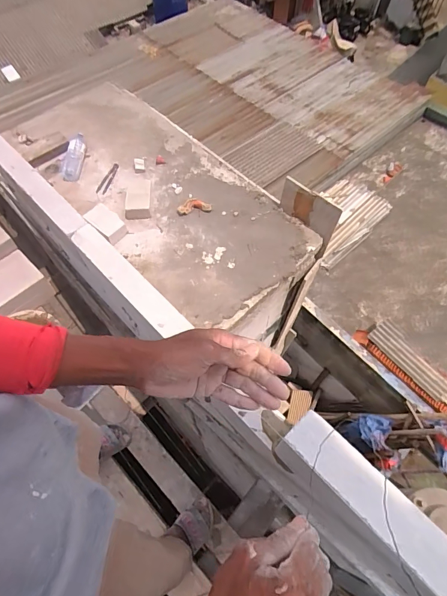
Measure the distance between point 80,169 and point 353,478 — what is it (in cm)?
203.5

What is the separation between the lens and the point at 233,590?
342mm

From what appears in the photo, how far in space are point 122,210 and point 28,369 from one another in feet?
5.40

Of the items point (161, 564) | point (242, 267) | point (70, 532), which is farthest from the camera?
point (242, 267)

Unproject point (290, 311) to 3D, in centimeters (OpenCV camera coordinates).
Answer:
(41.3, 7.8, 232.1)

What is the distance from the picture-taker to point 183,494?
132.1 cm

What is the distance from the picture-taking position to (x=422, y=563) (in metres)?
0.57

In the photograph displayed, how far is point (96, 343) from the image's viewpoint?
1.342ft

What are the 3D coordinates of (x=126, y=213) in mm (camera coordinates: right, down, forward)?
(-502, -439, 1900)

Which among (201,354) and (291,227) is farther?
(291,227)

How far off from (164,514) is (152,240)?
1.19m

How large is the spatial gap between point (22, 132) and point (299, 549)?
2543 mm

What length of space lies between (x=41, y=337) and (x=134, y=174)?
1.82m

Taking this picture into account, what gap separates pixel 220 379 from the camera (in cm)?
45.6

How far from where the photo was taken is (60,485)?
16.14 inches

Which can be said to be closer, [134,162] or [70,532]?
[70,532]

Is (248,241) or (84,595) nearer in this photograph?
(84,595)

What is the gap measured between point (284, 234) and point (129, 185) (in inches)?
34.36

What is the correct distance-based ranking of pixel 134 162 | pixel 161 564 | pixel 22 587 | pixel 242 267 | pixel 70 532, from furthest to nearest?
pixel 134 162
pixel 242 267
pixel 161 564
pixel 70 532
pixel 22 587

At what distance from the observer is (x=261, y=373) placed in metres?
0.44

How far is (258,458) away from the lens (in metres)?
1.01

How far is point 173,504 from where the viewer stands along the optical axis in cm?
129.7

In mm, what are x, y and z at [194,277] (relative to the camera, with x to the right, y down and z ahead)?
(-139, -99, 1753)
